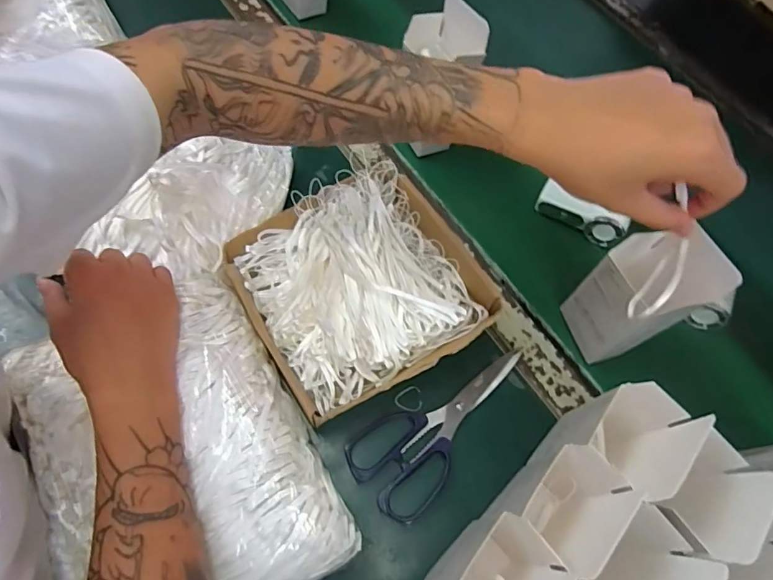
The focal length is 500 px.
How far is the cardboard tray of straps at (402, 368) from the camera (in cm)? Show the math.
Edges: (263, 345), (458, 234)
Real size across the view ≈ 20.7 cm
Apparent size = √((458 - 263)² + (345 - 234)²) = 224 px
Depth = focal length · real size / apparent size = 500 · 20.7 / 224 = 46.2 cm
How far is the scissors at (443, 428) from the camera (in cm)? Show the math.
Edges: (520, 352), (377, 507)
Real size across the view ≈ 18.6 cm
Apparent size = √((520 - 377)² + (507 - 352)²) = 211 px
Depth = focal length · real size / apparent size = 500 · 18.6 / 211 = 44.1 cm
